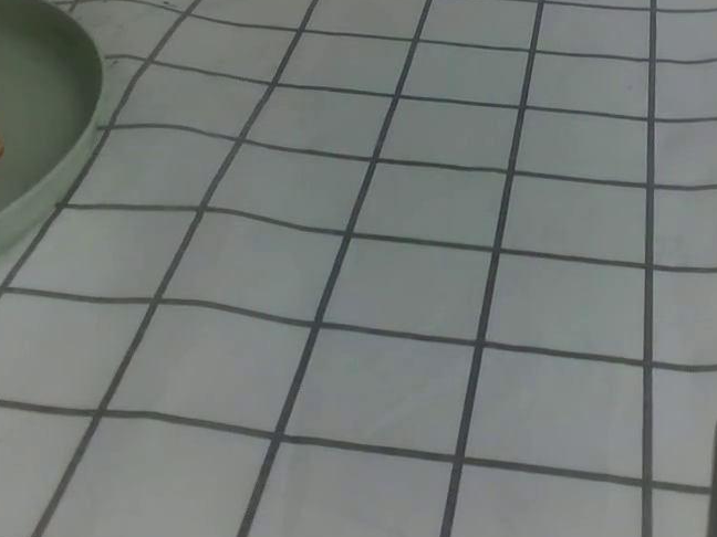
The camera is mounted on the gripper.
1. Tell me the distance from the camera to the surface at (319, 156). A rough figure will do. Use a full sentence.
The estimated depth of the surface at (319, 156) from the camera is 347 millimeters.
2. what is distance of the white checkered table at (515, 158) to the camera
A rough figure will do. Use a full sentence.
The z-distance from the camera to the white checkered table at (515, 158) is 339 millimeters.
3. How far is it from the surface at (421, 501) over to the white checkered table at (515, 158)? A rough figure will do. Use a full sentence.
The distance from the surface at (421, 501) to the white checkered table at (515, 158) is 139 millimeters.
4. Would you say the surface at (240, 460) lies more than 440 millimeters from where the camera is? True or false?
false
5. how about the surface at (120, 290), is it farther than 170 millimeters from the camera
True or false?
true
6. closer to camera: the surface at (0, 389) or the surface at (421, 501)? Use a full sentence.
Looking at the surface at (0, 389) and the surface at (421, 501), the camera sits closer to the surface at (421, 501).
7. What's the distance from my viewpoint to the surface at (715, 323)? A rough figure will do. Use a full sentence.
The surface at (715, 323) has a depth from the camera of 278 millimeters.
